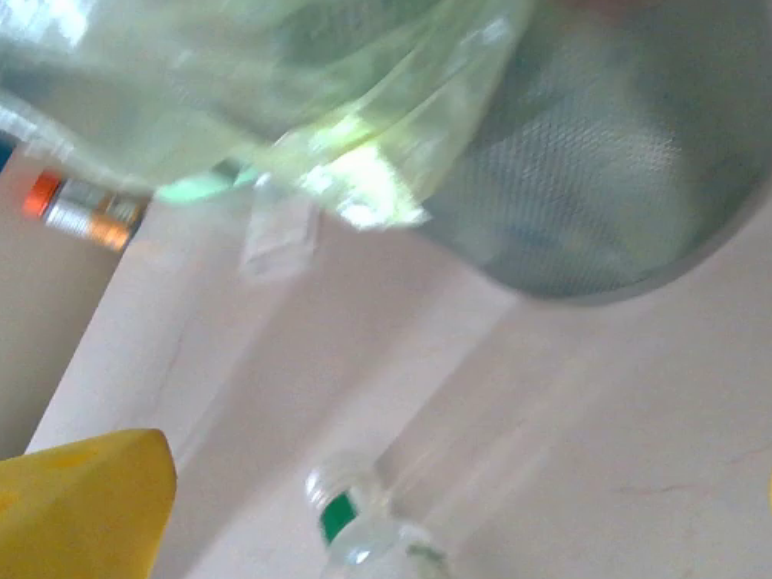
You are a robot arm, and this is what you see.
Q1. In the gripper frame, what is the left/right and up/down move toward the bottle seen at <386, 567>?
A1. left: 4.1 cm and down: 20.1 cm

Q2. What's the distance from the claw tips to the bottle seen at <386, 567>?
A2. 23.9 cm

